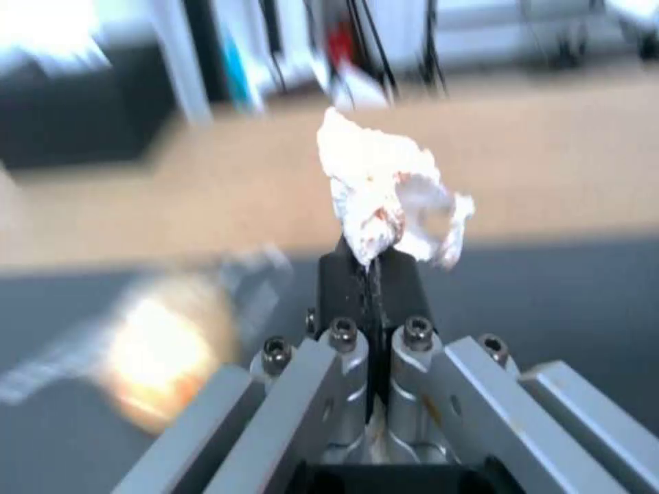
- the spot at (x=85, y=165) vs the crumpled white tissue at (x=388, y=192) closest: The crumpled white tissue at (x=388, y=192).
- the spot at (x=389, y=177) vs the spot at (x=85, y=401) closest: The spot at (x=389, y=177).
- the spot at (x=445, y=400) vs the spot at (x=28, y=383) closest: The spot at (x=445, y=400).
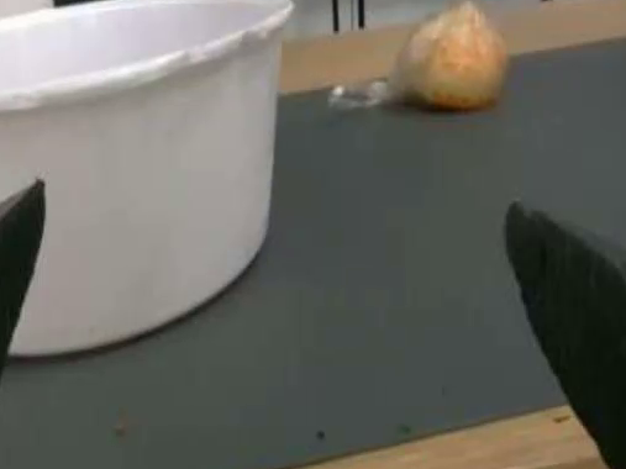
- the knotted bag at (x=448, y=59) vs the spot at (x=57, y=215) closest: The spot at (x=57, y=215).
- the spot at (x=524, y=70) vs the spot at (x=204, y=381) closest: The spot at (x=204, y=381).
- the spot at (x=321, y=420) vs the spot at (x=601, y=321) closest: The spot at (x=601, y=321).
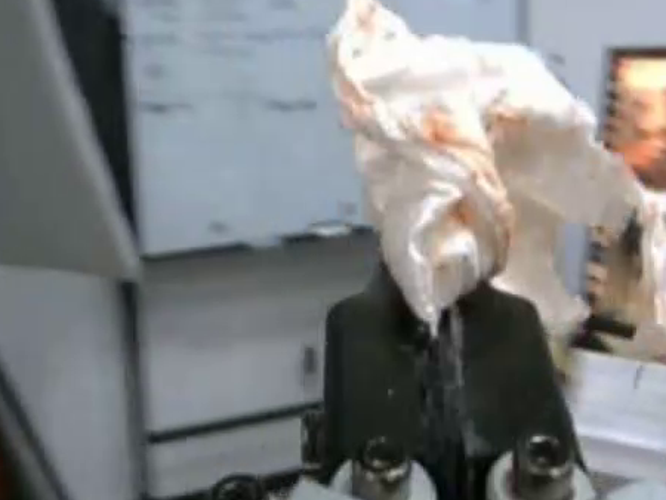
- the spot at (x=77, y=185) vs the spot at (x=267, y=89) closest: The spot at (x=77, y=185).
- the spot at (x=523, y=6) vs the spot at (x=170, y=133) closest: The spot at (x=170, y=133).
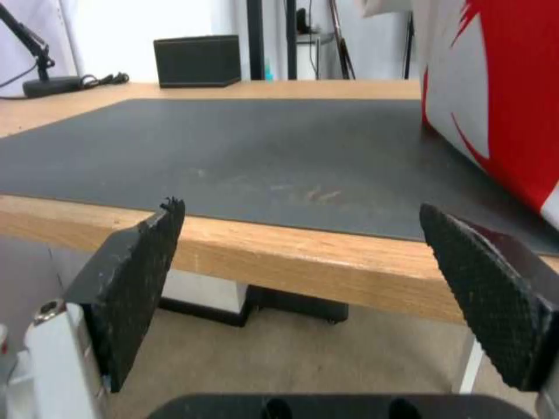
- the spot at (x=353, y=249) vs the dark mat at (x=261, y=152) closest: The spot at (x=353, y=249).
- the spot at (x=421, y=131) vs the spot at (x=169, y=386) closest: The spot at (x=421, y=131).
